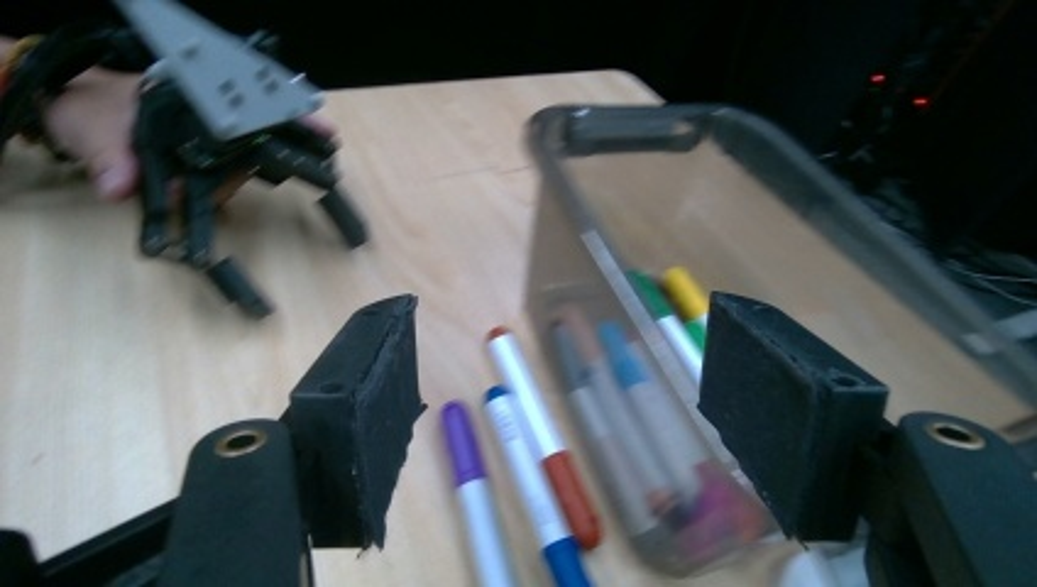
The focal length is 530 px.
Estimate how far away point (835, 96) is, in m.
1.432
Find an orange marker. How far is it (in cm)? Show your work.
Pixel: (546, 439)
Edges: (492, 328), (594, 545)
Size in the image = √((594 − 492)² + (545 − 328)²) = 240 px
Physical size ≈ 13.3 cm
Depth = focal length × physical size / size in the image = 530 × 13.3 / 240 = 29.4 cm
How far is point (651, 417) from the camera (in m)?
0.223
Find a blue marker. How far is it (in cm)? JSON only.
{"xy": [558, 546], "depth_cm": 24.4}
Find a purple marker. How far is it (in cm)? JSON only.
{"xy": [490, 558], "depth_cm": 23.7}
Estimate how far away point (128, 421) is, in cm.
26.3
